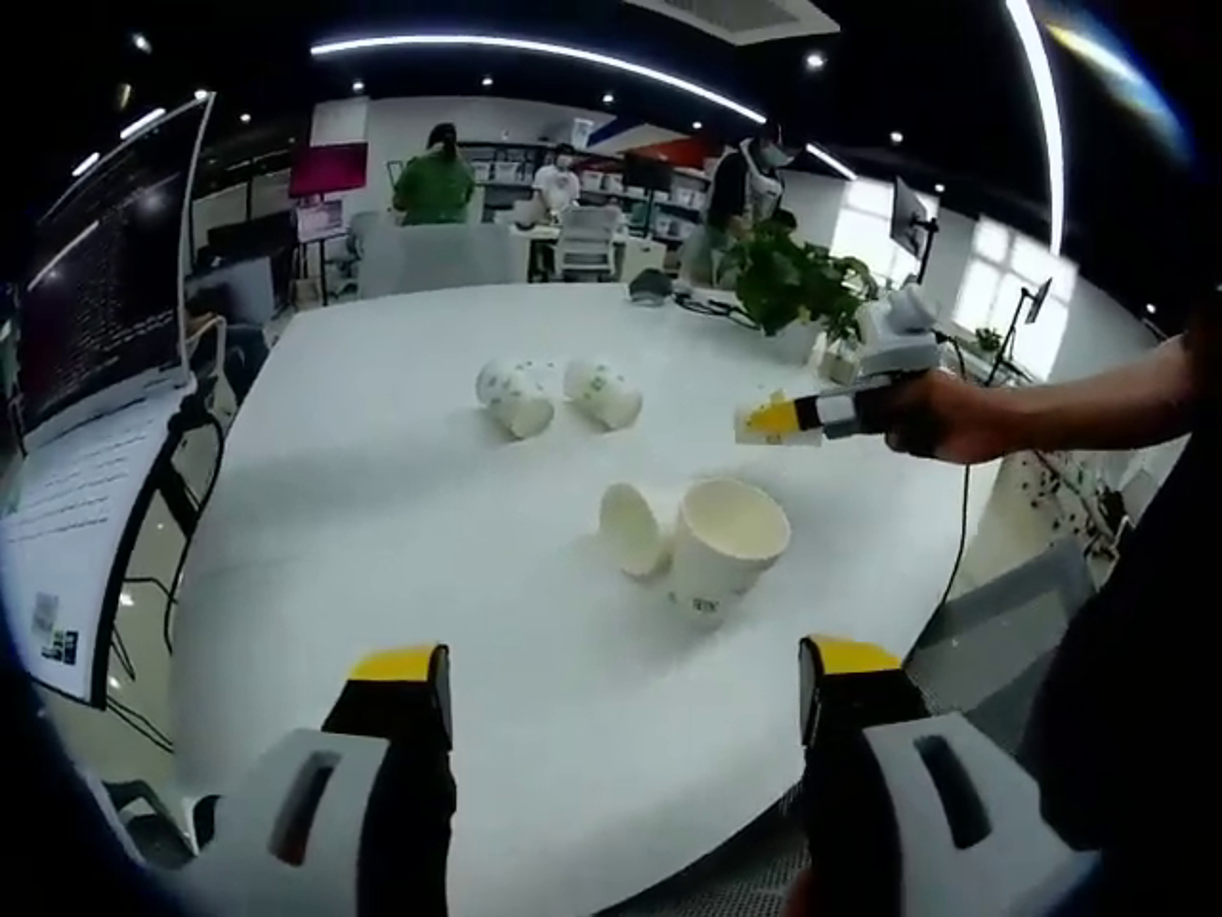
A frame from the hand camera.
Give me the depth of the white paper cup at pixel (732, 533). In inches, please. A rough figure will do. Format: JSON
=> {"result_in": 10}
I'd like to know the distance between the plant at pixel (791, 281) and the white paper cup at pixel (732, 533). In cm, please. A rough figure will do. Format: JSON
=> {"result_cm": 67}
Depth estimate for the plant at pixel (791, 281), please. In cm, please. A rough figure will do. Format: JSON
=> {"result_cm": 71}
